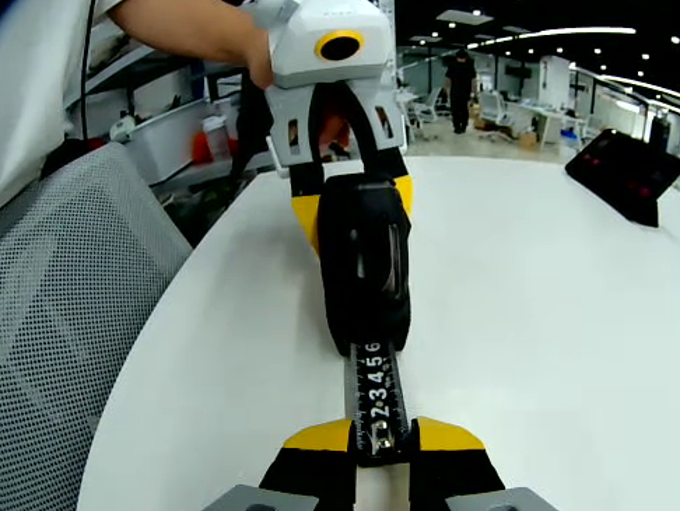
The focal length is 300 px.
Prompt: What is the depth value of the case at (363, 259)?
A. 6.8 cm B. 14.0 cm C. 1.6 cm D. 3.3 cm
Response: B

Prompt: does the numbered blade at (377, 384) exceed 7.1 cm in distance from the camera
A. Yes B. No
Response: A

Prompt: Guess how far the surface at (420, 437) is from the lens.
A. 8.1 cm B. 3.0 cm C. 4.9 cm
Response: A

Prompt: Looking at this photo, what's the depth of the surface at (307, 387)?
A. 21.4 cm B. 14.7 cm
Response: B

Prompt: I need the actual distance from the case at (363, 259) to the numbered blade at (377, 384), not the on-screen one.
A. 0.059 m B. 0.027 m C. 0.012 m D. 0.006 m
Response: A

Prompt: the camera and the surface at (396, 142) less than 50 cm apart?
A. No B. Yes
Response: B

